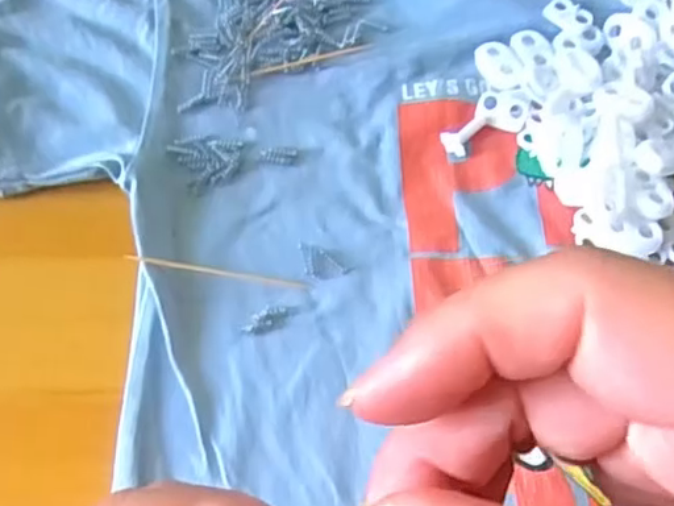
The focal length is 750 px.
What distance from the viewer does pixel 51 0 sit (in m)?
0.31

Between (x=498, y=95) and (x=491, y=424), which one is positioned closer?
(x=491, y=424)

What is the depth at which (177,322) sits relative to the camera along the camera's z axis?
0.24m

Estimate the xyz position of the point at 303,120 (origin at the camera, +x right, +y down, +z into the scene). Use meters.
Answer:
(-0.013, -0.050, 0.287)

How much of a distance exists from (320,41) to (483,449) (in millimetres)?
213

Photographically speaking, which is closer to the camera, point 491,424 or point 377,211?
point 491,424

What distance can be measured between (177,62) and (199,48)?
0.01m

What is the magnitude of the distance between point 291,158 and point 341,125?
24 mm

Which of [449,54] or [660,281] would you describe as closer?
[660,281]

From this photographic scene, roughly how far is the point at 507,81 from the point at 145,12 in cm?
14.7

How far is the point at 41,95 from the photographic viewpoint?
284 mm

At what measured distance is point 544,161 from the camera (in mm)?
278

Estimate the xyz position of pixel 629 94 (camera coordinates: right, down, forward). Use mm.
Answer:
(108, -59, 280)

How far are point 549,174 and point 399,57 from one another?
2.98 inches

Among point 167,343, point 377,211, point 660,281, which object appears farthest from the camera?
point 377,211

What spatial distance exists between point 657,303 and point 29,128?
241 mm

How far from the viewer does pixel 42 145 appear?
0.900 feet

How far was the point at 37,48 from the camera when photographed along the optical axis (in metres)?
0.30

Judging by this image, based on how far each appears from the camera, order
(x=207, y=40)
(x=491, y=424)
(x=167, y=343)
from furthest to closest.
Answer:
(x=207, y=40) > (x=167, y=343) > (x=491, y=424)

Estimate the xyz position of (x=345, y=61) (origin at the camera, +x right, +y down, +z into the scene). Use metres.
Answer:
(0.003, -0.076, 0.300)

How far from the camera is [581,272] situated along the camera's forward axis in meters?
0.11

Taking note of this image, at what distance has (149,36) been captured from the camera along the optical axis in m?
0.30

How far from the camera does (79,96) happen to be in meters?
0.28
